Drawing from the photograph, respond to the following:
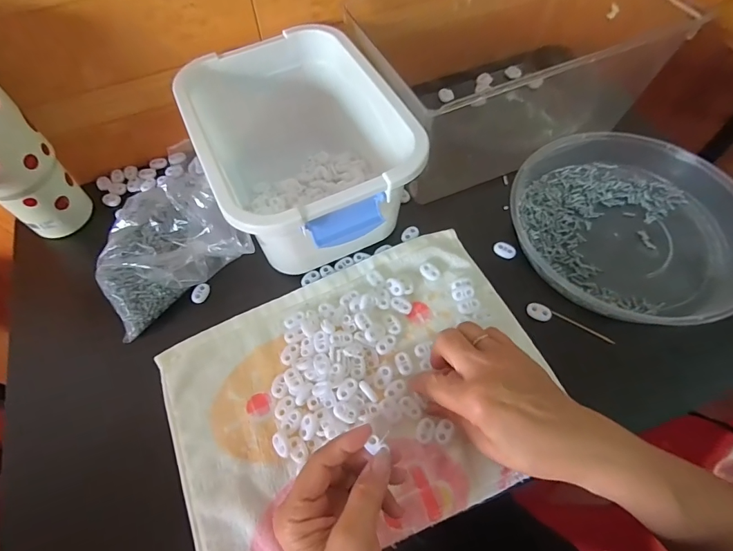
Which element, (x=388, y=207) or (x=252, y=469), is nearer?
(x=252, y=469)

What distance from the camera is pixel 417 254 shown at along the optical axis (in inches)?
16.96

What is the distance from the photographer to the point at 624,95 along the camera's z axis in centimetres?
49.1

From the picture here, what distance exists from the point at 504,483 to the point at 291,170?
0.406 m

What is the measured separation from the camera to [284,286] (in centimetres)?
51.8

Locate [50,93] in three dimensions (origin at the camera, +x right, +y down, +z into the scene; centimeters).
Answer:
(-34.1, -19.6, 42.0)

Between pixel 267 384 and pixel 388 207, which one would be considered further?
pixel 388 207

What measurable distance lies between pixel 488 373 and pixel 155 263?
0.325m

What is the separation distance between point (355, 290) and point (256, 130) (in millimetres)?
250

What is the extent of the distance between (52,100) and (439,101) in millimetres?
471

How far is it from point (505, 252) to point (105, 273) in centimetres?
41.3

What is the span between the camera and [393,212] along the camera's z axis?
445 millimetres

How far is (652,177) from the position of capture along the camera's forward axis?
491 mm

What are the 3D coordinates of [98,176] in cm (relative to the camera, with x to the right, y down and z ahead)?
(-34.9, -12.8, 50.6)

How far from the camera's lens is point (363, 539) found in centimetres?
24.2

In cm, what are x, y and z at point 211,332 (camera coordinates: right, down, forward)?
(-15.8, 5.8, 39.9)

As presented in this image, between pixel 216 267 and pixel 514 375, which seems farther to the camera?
pixel 216 267

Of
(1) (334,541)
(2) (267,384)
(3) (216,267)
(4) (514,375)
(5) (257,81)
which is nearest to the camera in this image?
(1) (334,541)

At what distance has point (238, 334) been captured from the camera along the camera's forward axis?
0.390m

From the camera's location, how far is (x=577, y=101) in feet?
1.790

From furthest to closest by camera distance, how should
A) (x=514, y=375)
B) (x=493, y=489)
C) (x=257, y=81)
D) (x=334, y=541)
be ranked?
(x=257, y=81) > (x=493, y=489) > (x=514, y=375) > (x=334, y=541)

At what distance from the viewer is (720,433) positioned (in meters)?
0.629

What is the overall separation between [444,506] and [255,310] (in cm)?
24.7
